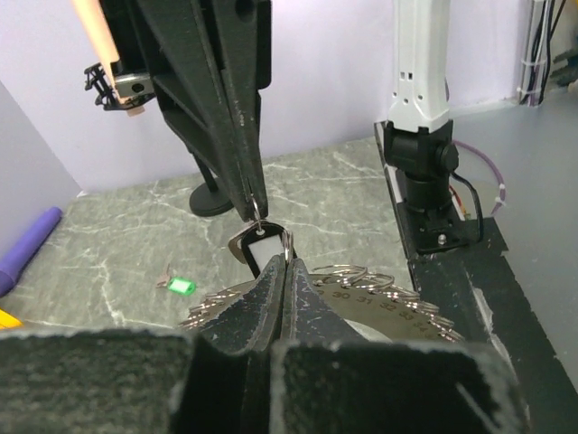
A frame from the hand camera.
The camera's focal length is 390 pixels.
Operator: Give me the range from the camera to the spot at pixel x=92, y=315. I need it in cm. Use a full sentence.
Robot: Looking through the camera, the spot at pixel x=92, y=315 is about 60.4 centimetres away.
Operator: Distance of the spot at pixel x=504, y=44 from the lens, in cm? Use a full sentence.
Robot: In this image, the depth of the spot at pixel x=504, y=44 is roughly 70.5 centimetres.
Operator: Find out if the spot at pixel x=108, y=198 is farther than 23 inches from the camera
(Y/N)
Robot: Y.
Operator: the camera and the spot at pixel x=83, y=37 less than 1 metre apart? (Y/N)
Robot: Y.
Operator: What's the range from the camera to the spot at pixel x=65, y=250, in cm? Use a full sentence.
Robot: The spot at pixel x=65, y=250 lies at roughly 76.2 centimetres from the camera.
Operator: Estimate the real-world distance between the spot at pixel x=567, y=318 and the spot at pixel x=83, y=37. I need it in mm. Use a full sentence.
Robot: Measured in 3D, the distance from the spot at pixel x=567, y=318 to the spot at pixel x=83, y=37 is 881 millimetres.
